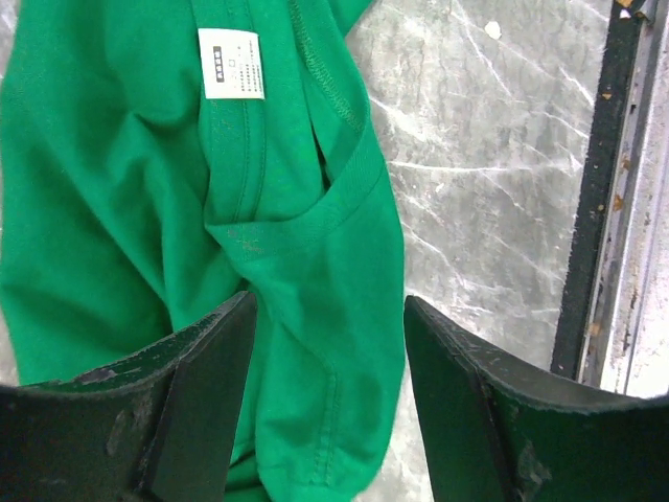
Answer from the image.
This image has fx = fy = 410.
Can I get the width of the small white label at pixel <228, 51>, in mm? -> 28 mm
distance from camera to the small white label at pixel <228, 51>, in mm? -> 191 mm
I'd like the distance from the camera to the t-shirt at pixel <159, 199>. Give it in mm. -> 188 mm
